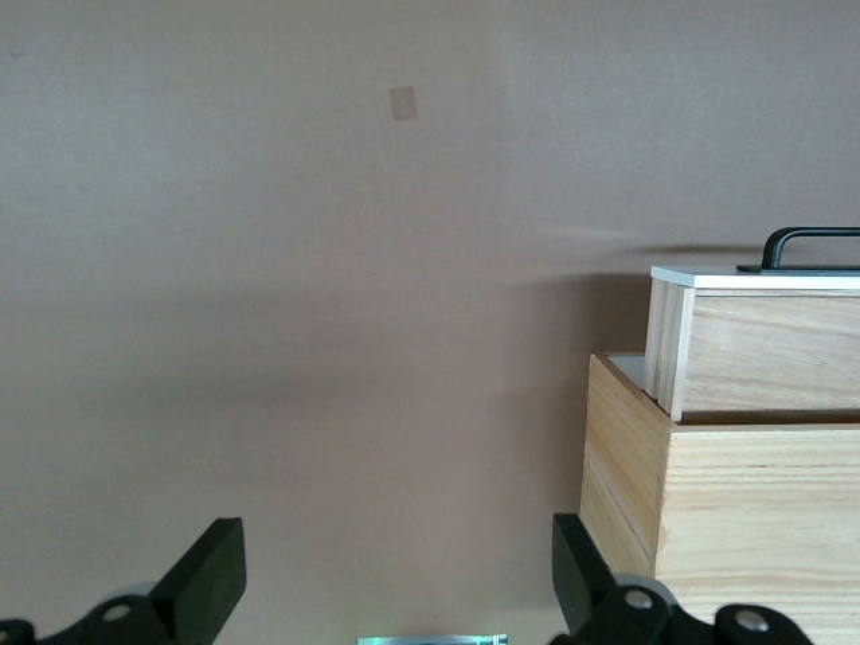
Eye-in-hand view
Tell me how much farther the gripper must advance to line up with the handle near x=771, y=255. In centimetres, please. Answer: 27.9 cm.
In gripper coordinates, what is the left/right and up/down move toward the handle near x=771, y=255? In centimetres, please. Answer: Right by 29.3 cm / up by 9.9 cm.
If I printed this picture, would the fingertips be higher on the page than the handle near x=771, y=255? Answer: No.
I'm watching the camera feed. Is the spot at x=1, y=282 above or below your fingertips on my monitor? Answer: Above.
